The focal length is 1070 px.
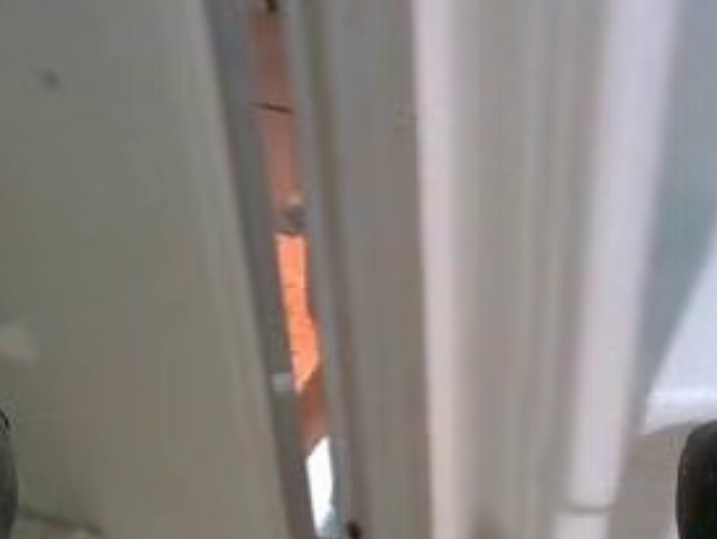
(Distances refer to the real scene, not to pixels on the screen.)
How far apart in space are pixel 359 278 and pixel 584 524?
0.10 metres

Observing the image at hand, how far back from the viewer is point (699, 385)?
24.0cm

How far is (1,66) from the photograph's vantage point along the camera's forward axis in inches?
11.47

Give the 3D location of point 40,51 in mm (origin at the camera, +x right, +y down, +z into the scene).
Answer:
(-84, -57, 285)

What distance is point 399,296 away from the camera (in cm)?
29.5

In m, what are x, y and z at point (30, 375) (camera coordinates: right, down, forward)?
(-0.115, 0.037, 0.364)

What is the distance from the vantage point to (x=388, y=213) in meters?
0.28

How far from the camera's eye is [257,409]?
34.9 centimetres

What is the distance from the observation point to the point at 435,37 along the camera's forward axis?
0.24 meters

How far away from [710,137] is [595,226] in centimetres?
9.6

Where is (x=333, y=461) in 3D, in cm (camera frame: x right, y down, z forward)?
(-0.9, 6.6, 35.9)

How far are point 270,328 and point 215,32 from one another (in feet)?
0.32

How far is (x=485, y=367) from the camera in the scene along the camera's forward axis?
0.901ft

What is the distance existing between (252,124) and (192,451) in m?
0.13

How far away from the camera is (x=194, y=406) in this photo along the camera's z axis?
0.35 metres

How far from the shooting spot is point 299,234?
0.31 m

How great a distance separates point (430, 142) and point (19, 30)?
0.11 meters
